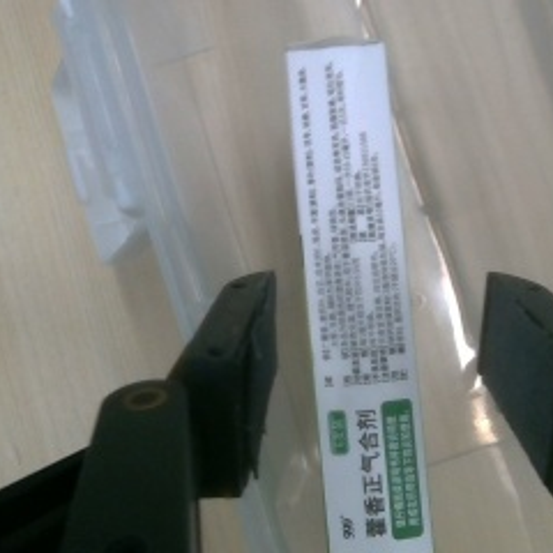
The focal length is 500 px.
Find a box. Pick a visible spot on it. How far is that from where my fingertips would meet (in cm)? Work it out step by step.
Where the fingertips would meet: at (372, 305), depth ≈ 11.2 cm
Box: at (360, 300), depth ≈ 13.5 cm
Ahead = object depth - fingertip depth = 13.5 - 11.2 = 2.3 cm
Right of the fingertips ≈ -0.1 cm
Down from the fingertips ≈ 0.0 cm
Straight-line distance = sqrt(ahead^2 + right^2 + down^2) = sqrt(2.3^2 + (-0.1)^2 + 0.0^2) = 2.3 cm
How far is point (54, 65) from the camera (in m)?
0.233
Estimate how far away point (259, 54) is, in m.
0.235
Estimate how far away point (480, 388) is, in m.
0.234
